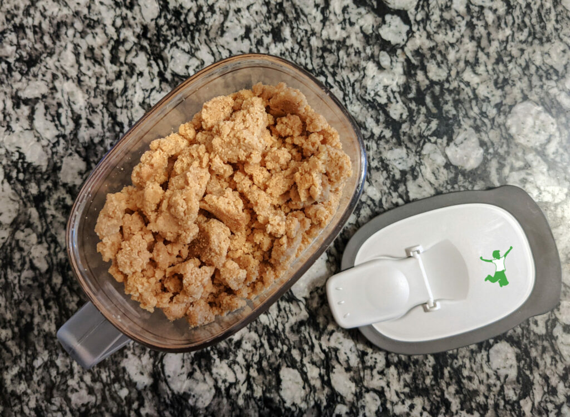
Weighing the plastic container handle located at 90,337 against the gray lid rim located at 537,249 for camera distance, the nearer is the plastic container handle.
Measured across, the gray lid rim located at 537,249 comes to 13 cm.
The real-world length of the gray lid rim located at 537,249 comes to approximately 18 cm.
